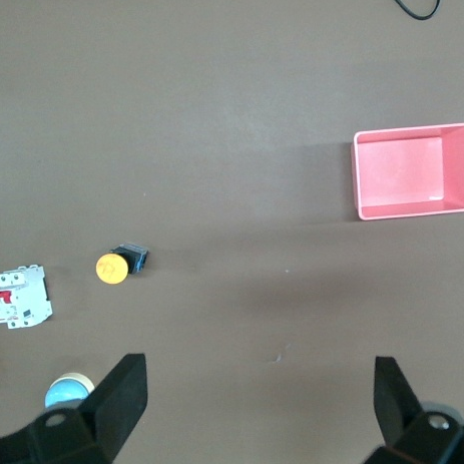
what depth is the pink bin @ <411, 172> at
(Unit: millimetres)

546

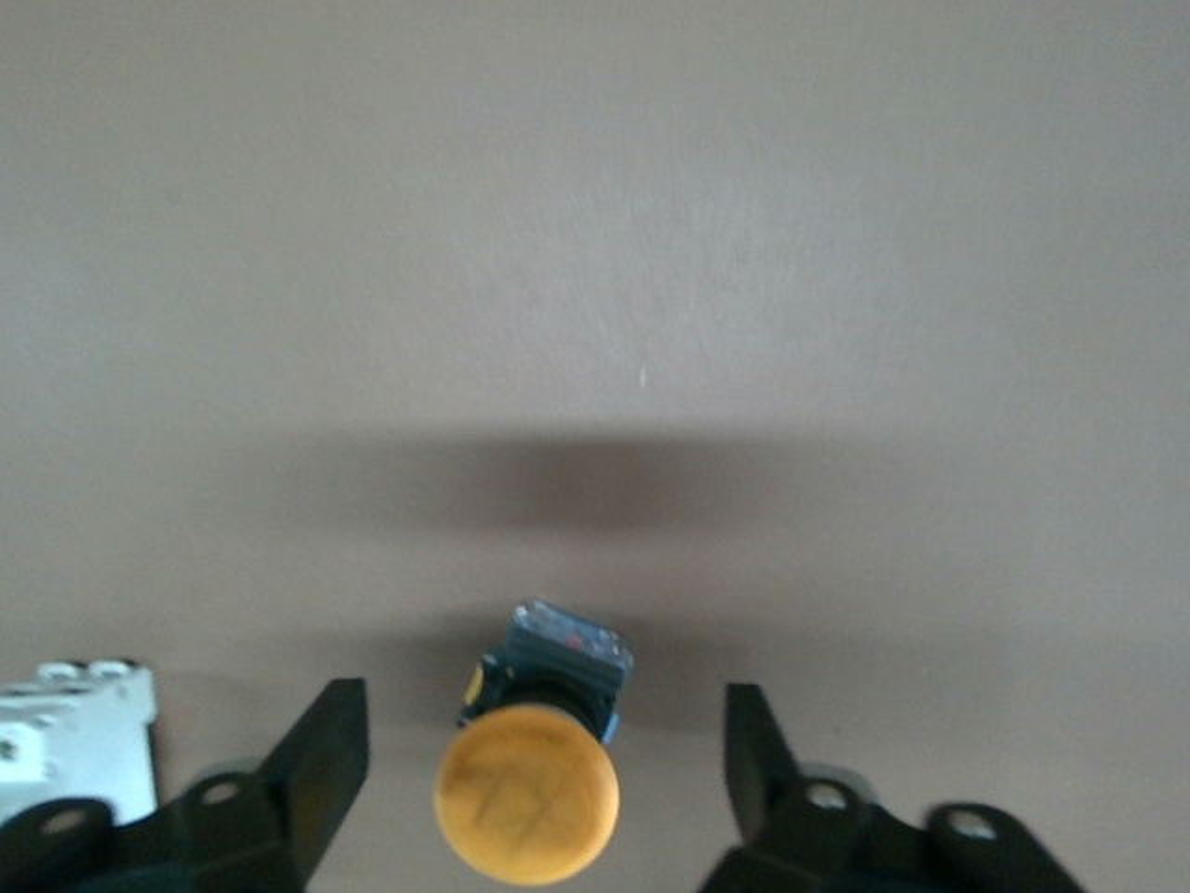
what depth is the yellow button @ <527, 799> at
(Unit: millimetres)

145

